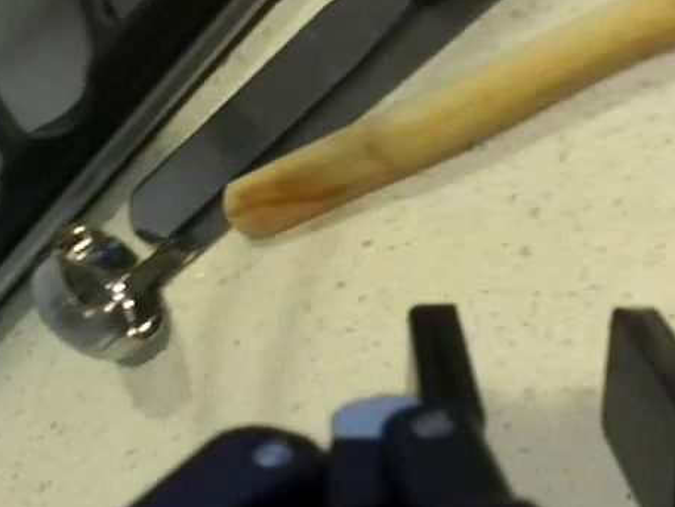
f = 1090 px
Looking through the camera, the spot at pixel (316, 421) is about 43.0 centimetres away.
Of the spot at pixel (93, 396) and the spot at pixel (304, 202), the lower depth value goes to the spot at pixel (304, 202).
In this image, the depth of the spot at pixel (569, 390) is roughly 38.3 centimetres.
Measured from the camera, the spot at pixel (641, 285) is 36.9 centimetres away.
